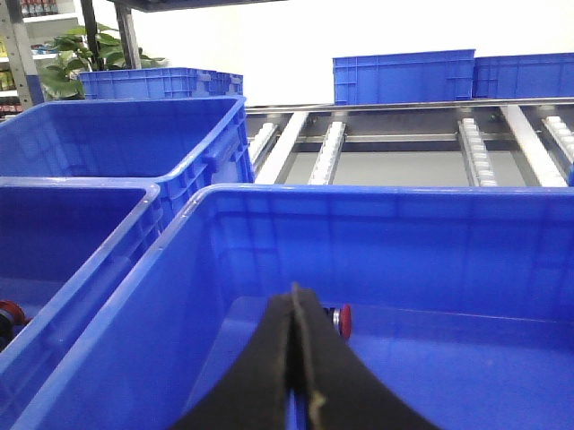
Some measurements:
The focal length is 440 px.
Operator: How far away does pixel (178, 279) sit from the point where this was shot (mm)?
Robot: 422 mm
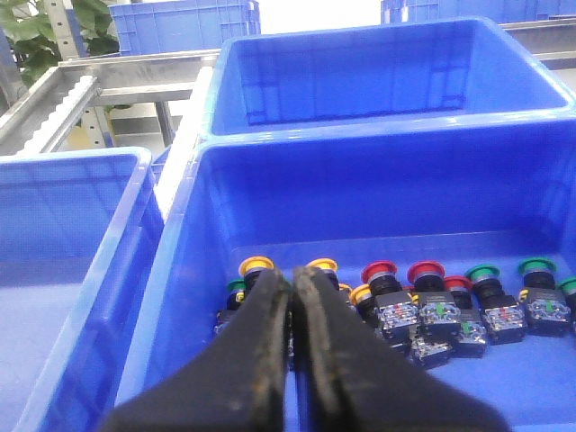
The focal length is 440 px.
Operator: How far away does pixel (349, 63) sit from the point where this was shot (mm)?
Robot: 750 mm
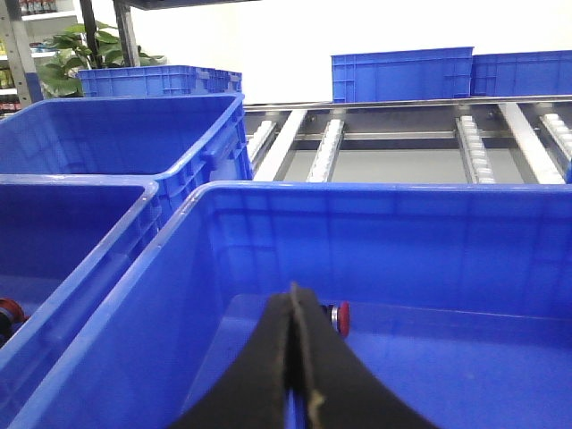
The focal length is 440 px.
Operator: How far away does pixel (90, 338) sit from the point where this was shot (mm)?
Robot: 308 mm
